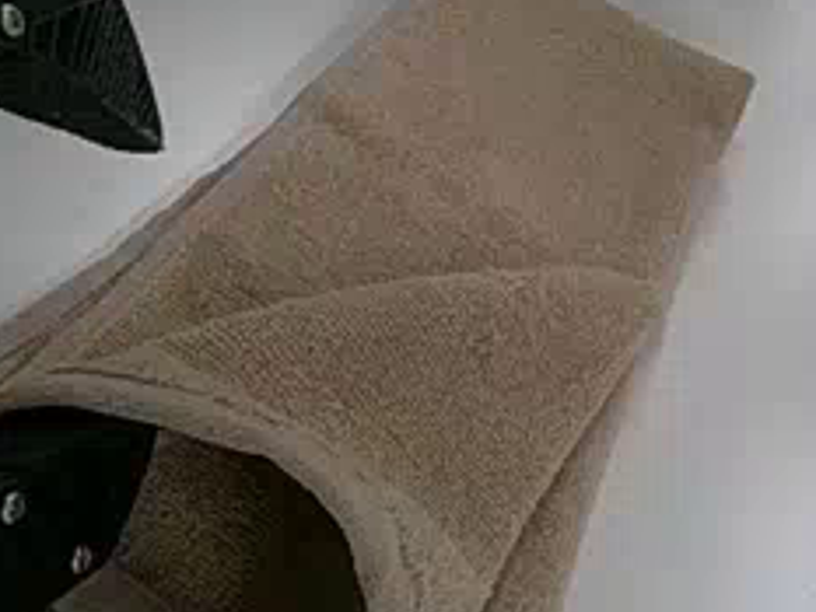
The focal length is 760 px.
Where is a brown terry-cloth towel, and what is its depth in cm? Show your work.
Position in the image: (369, 323)
Edges: (197, 190), (555, 607)
Apparent size = sqrt((555 - 197)**2 + (607 - 190)**2) = 550 px
Real size ~ 18.1 cm
Distance = focal length * real size / apparent size = 760 * 18.1 / 550 = 25.0 cm
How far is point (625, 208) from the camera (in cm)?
34.4
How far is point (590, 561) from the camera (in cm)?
24.4
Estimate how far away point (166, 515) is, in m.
0.201
